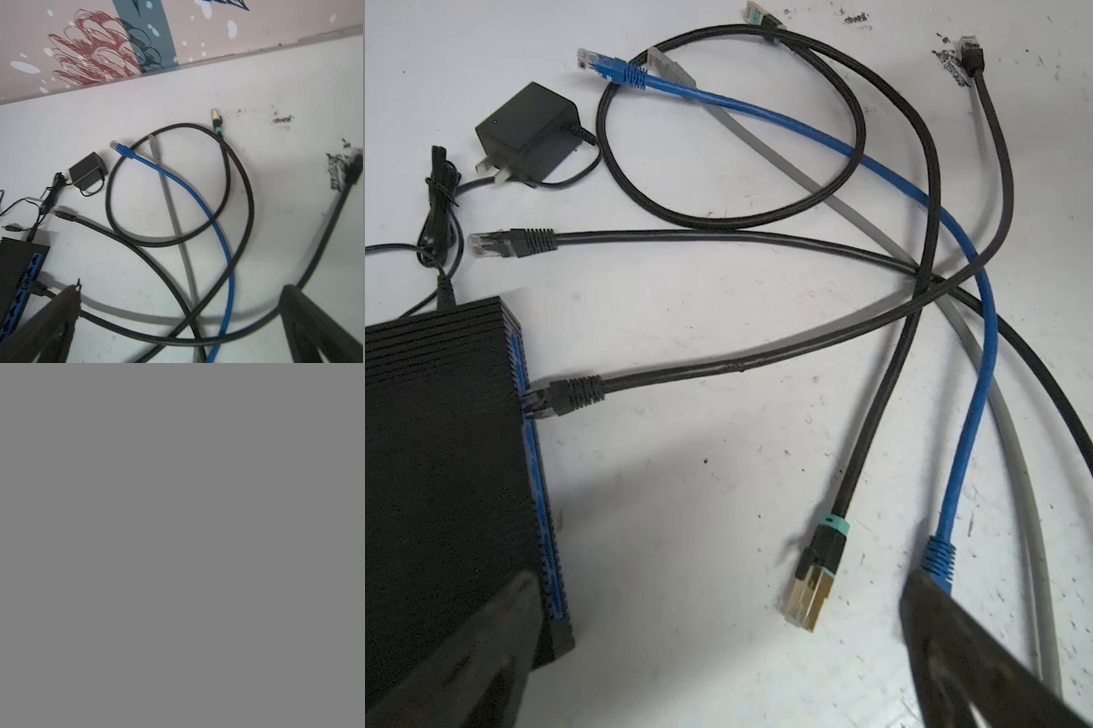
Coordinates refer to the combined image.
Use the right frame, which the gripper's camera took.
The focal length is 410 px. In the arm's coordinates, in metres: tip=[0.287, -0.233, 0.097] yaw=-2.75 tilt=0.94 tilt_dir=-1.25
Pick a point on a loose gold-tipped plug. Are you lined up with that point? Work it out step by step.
Loose gold-tipped plug: pixel (810, 583)
Where the gripper would land if it went straight down: (690, 585)
Offset right in the image ≈ 0.048 m
Offset up in the image ≈ -0.001 m
Image right, in the arm's axes = (cos(yaw), sin(yaw)) = (cos(-2.75), sin(-2.75)) = (-0.924, -0.382)
Image up, in the arm's axes = (-sin(yaw), cos(yaw)) = (0.382, -0.924)
Move = offset right × image right + offset up × image up = 0.048 × (-0.924, -0.382) + (-0.001) × (0.382, -0.924) = (-0.045, -0.017) m
New position = tip + move = (0.287, -0.233) + (-0.045, -0.017) = (0.242, -0.250) m
Length of the move = √((-0.045)² + (-0.017)²) = 0.048 m
Lined up (within 0.02 m)? 0.048 ≥ 0.02, so no
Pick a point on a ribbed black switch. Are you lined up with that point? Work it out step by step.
Ribbed black switch: pixel (431, 480)
Where the gripper would land if it went straight down: (690, 585)
Offset right in the image ≈ -0.100 m
Offset up in the image ≈ 0.034 m
Image right, in the arm's axes = (cos(yaw), sin(yaw)) = (cos(-2.75), sin(-2.75)) = (-0.924, -0.382)
Image up, in the arm's axes = (-sin(yaw), cos(yaw)) = (0.382, -0.924)
Move = offset right × image right + offset up × image up = -0.100 × (-0.924, -0.382) + 0.034 × (0.382, -0.924) = (0.105, 0.007) m
New position = tip + move = (0.287, -0.233) + (0.105, 0.007) = (0.392, -0.226) m
Length of the move = √(0.105² + 0.007²) = 0.105 m
Lined up (within 0.02 m)? 0.105 ≥ 0.02, so no
